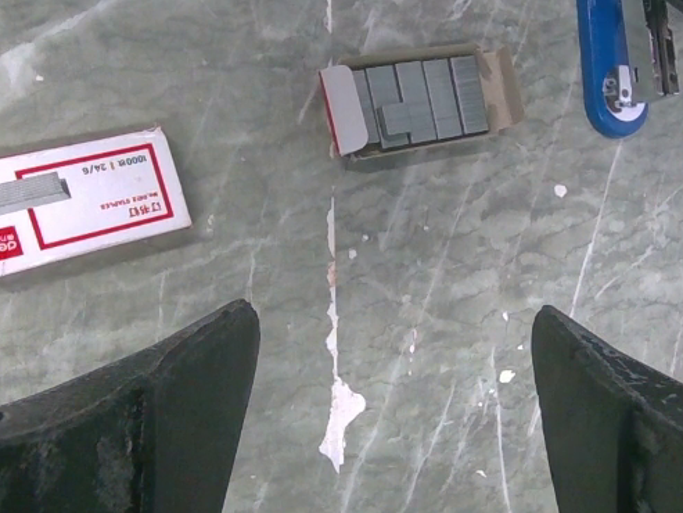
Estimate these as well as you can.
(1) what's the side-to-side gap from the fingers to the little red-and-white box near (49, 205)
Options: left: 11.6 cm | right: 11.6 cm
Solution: left: 11.6 cm
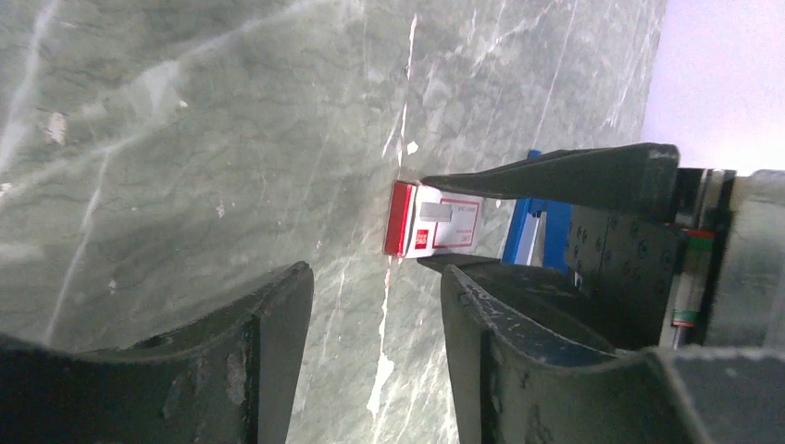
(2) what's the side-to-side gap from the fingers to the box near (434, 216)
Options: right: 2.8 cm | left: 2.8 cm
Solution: right: 2.8 cm
